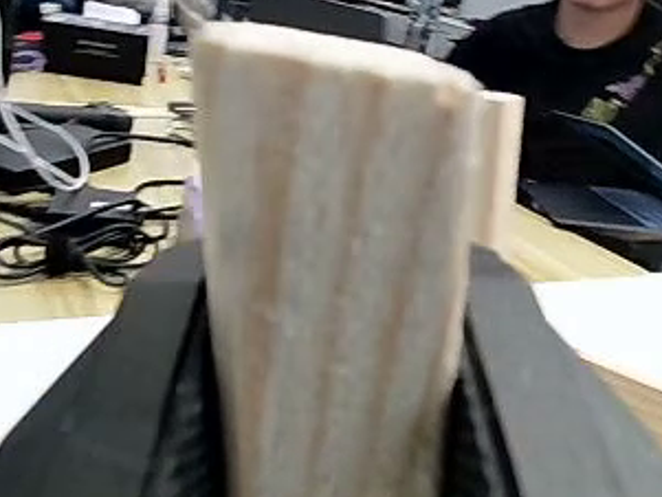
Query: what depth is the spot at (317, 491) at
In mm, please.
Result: The spot at (317, 491) sits about 70 millimeters away.
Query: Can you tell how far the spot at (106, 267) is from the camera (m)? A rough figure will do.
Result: It's 0.53 meters away.
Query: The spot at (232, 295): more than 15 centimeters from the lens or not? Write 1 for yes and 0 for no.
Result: 0
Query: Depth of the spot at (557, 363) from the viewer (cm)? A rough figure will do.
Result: It's 6 centimeters away.
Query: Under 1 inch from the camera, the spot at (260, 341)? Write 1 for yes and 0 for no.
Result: 0
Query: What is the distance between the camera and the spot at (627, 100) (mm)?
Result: Close to 1041 millimeters.
